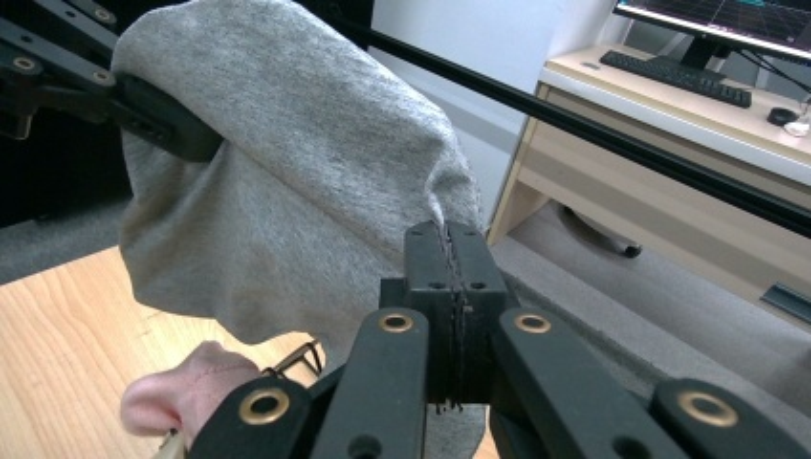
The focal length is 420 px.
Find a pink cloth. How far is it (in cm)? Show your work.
Position in the image: (173, 398)
Edges: (140, 434), (224, 351)
Size in the image = √((224 − 140)² + (434 − 351)²) = 118 px
Actual size ≈ 7.3 cm
Depth = focal length × actual size ÷ size in the image = 420 × 7.3 ÷ 118 = 26.0 cm
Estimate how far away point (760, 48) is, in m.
1.206
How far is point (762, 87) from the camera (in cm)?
152.5
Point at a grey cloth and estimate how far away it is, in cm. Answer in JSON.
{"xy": [263, 232], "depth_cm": 18.5}
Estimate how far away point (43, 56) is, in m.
0.153
